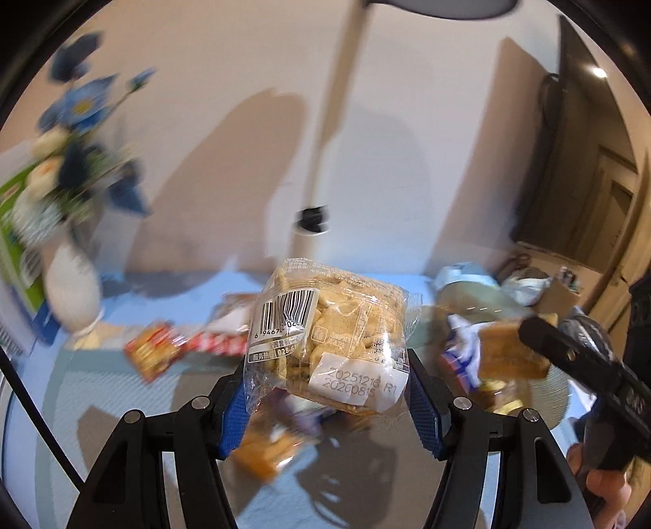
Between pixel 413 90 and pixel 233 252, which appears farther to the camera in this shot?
pixel 233 252

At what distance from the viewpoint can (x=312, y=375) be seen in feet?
0.289

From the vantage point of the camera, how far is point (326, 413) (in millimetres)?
228

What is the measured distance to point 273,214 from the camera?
36.9 cm

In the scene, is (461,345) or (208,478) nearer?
(208,478)

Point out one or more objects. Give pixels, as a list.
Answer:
- bowl (558, 399)
- dark door (586, 163)

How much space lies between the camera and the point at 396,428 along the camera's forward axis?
242 mm

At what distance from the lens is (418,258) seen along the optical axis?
1.587ft

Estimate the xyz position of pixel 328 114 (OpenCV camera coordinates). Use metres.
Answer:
(0.001, -0.188, 0.230)

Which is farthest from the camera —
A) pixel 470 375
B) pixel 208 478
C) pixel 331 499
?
pixel 470 375

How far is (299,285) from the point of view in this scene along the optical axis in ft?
0.356

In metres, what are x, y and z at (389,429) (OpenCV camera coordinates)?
(0.070, 0.160, 0.241)

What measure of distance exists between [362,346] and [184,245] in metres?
0.377

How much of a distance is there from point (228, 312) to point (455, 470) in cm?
24.1

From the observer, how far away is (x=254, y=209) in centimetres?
35.7

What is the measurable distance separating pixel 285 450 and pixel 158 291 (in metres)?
0.323

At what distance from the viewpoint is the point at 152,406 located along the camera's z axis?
201 millimetres

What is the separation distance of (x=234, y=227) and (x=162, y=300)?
0.540 ft
